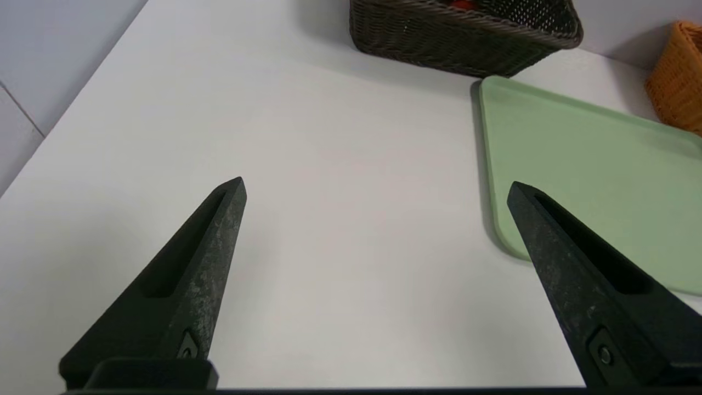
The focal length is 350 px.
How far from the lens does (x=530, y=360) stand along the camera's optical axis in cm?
30.2

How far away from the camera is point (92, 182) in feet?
0.963

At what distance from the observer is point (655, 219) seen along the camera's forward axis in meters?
0.421

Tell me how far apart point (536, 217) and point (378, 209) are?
24.1 centimetres

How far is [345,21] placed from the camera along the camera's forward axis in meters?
0.484

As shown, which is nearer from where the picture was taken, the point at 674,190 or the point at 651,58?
the point at 674,190

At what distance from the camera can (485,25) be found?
39.1cm

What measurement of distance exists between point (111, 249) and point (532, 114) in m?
0.496

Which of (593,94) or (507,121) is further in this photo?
(593,94)

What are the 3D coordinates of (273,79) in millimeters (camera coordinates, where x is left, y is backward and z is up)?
(87, -400, 136)

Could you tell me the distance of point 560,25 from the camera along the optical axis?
44.2 cm

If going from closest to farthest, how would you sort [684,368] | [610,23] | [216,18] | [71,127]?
[684,368] → [71,127] → [216,18] → [610,23]

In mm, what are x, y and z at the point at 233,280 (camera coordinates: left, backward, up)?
(93, -280, -64)

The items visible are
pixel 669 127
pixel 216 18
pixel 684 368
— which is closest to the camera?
pixel 684 368

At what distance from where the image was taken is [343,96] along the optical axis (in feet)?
1.344

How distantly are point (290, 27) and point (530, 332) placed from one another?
17.18 inches

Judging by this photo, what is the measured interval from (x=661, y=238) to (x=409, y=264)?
1.049 ft

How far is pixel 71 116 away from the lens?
1.050 feet

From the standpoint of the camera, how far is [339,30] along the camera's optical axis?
0.469m

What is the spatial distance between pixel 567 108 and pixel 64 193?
0.590m

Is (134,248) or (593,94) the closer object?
(134,248)

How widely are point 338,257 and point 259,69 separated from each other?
0.779 ft

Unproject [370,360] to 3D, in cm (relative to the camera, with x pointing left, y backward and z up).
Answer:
(-1.6, -27.3, -12.4)
